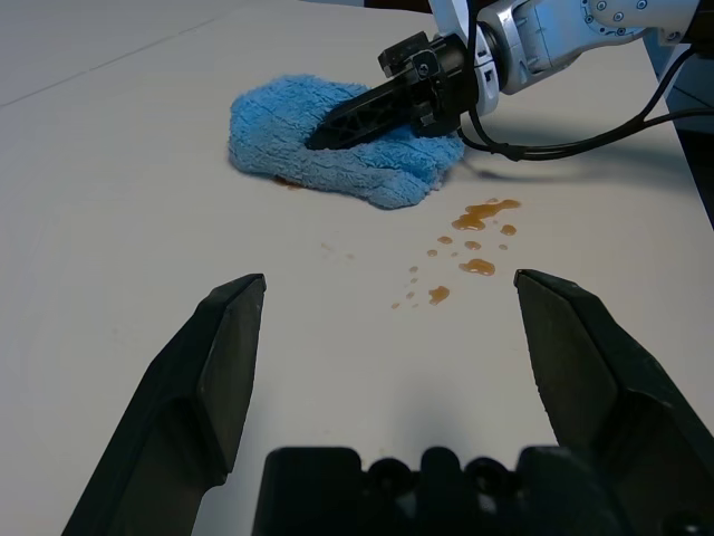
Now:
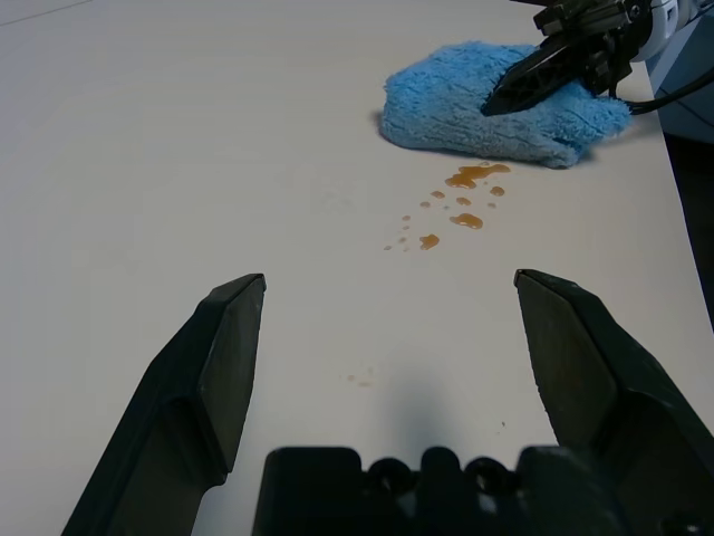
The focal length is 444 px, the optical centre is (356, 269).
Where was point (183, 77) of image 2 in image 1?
[187, 139]
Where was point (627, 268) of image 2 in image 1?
[654, 305]
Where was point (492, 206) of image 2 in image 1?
[503, 247]
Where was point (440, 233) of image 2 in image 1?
[449, 283]
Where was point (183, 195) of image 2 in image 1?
[187, 265]
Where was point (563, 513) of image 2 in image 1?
on the gripper
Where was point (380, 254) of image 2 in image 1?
[388, 311]
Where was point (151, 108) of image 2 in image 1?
[155, 175]
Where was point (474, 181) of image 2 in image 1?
[483, 221]
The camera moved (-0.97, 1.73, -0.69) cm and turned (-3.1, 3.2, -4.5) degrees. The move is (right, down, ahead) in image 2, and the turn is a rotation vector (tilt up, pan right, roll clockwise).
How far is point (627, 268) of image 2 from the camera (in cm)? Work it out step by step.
Same point in image 1: (654, 305)
Lens distortion: small
Without the rotation = (654, 305) rotated by (3.1, -3.2, 4.5) degrees = (616, 301)
Disparity in y = 301 - 268 = 33 px
Pixels from centre = 301 - 269 = 32 px
Depth = (focal length × move down - pixels from centre × move ahead) / disparity = (444 × 1.73 - 32 × (-0.69)) / 33 = (768.12 - (-22.08)) / 33 = 790.2 / 33 = 23.9 cm
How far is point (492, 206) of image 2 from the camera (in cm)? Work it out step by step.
Same point in image 1: (503, 247)
Lens distortion: small
Without the rotation = (503, 247) rotated by (3.1, -3.2, 4.5) degrees = (479, 234)
Disparity in y = 234 - 206 = 28 px
Pixels from centre = 234 - 269 = -35 px
Depth = (focal length × move down - pixels from centre × move ahead) / disparity = (444 × 1.73 - (-35) × (-0.69)) / 28 = (768.12 - 24.15) / 28 = 743.97 / 28 = 26.6 cm
